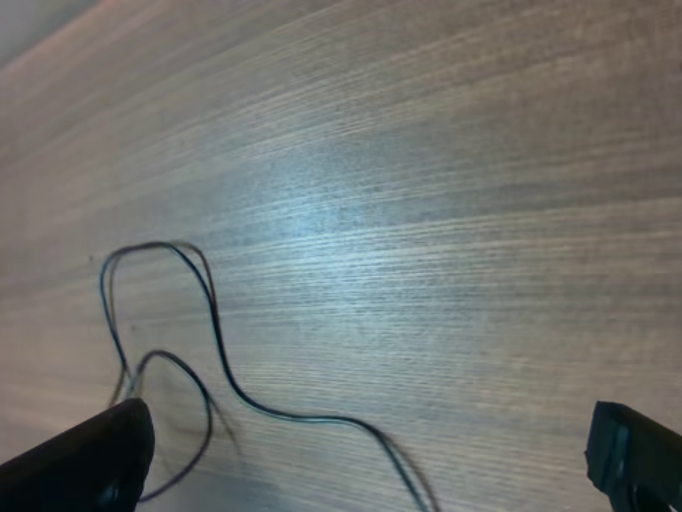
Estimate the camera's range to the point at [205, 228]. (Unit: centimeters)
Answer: 33.3 cm
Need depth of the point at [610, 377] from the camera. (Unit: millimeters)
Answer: 185 mm
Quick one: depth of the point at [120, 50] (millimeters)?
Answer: 399 mm
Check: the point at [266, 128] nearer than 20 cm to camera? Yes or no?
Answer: No
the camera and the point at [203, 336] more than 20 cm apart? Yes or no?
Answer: Yes
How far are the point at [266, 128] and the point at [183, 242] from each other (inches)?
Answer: 4.2 in
